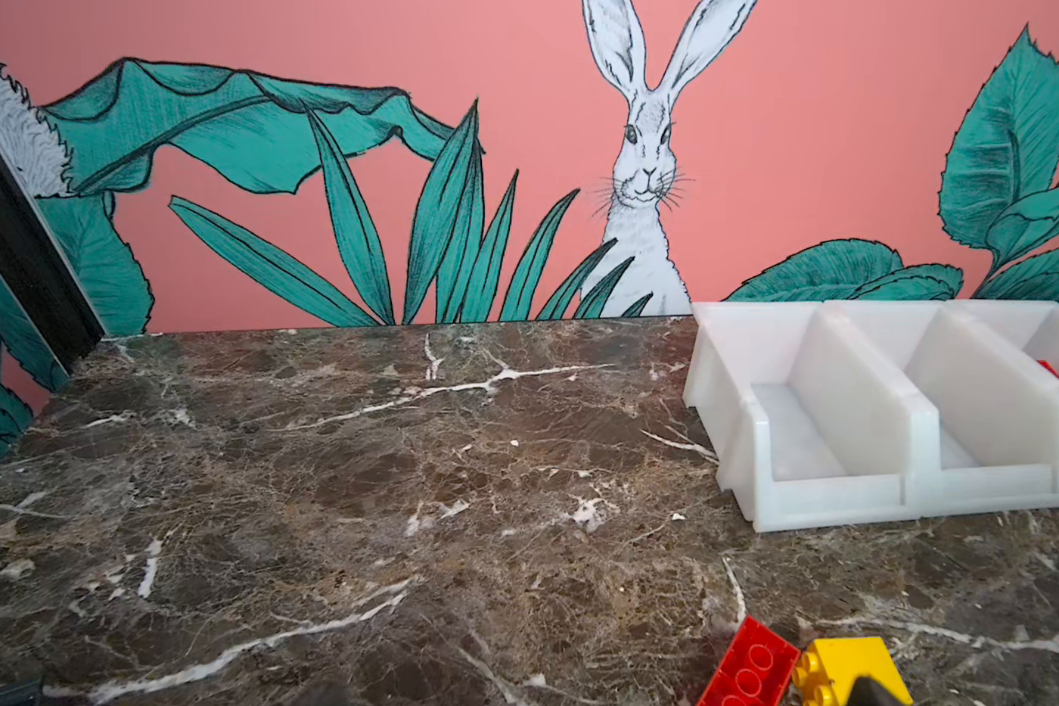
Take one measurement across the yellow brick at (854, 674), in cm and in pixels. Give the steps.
Physical size ≈ 4.8 cm
Endpoints: (801, 692), (893, 662)
Size in pixels = √((893 - 801)² + (692 - 662)²) = 97 px
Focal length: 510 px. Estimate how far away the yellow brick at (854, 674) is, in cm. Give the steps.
Depth = focal length × physical size / size in pixels = 510 × 4.8 / 97 = 25.2 cm
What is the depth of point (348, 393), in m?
0.43
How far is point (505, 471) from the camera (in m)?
0.38
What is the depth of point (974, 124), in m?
0.54
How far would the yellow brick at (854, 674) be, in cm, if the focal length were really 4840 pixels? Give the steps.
Depth = focal length × physical size / size in pixels = 4840 × 4.8 / 97 = 239.5 cm
